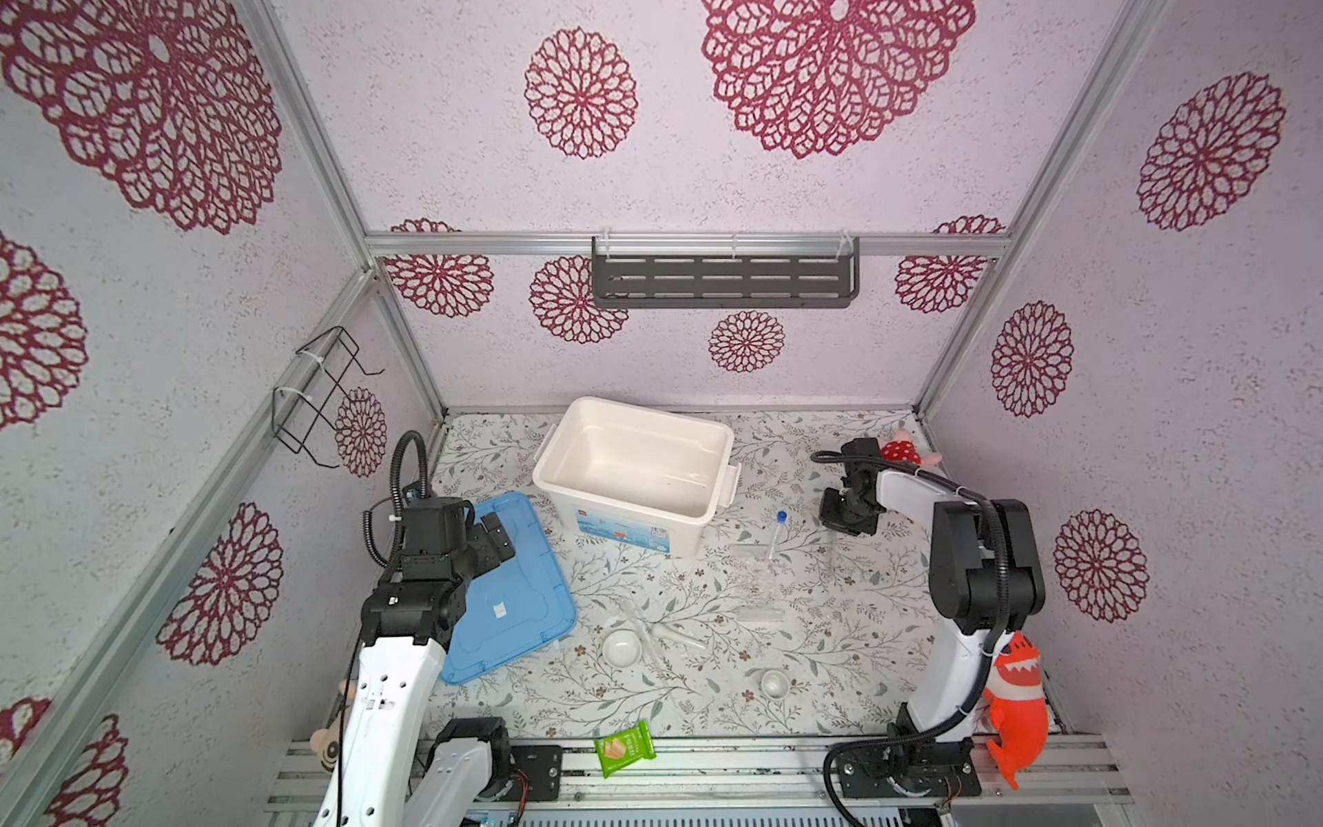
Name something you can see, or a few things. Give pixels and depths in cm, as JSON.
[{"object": "white plastic storage bin", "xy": [623, 481], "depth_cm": 110.5}, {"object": "white round dish small", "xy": [775, 684], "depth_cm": 82.9}, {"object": "green snack packet", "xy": [617, 751], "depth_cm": 76.4}, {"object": "white round dish large", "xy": [622, 648], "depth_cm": 86.5}, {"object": "clear glass test tube", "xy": [663, 632], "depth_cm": 88.4}, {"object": "aluminium front rail", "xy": [685, 774], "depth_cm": 76.8}]
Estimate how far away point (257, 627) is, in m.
0.721
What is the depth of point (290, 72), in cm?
73.8
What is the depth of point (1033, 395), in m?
0.935
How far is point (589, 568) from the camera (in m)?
0.978
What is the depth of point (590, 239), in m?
0.915
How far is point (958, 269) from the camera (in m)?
1.015
